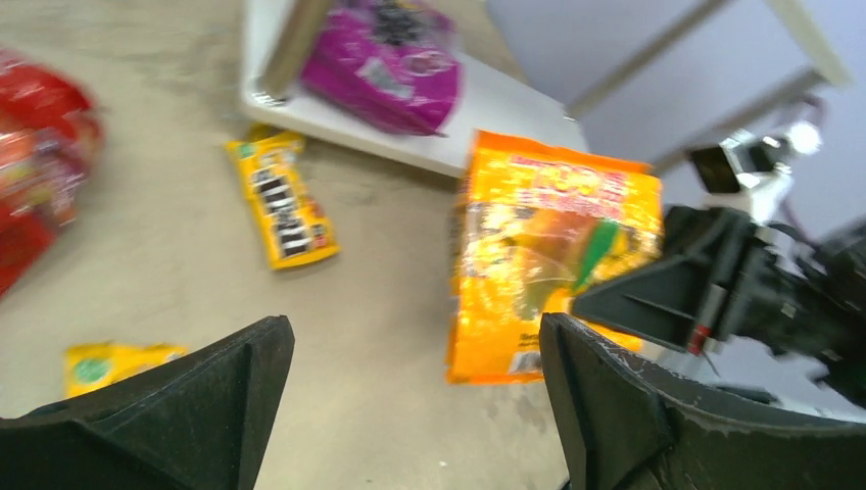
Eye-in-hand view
To measure how far the green round badge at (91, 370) is from the gripper, holding the tape's zero end at the gripper, which way would the tape run as seen from the camera, right or left? Return JSON. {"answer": "left"}
For someone facing the lens head-on, which arm, left or right, would have to reach across their body to touch the green round badge? Return JSON. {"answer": "left"}
Putting the glossy purple grape-candy pouch into the spot the yellow packet at (558, 229) currently occupies means moving it which way in the image, right or left? Return JSON. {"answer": "right"}
A laser rangefinder at the camera fires one pulse that strikes both the green round badge and the glossy purple grape-candy pouch. Does the reflection off the green round badge come back earlier? Return JSON. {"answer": "yes"}
Would the green round badge need a longer hook than the glossy purple grape-candy pouch to pull it in to the camera? Return JSON. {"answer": "no"}
If the yellow packet at (558, 229) stays put and the glossy purple grape-candy pouch is nudged so they separate, which way is the glossy purple grape-candy pouch nudged, left or right, as the camera sees it? Return JSON. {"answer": "left"}
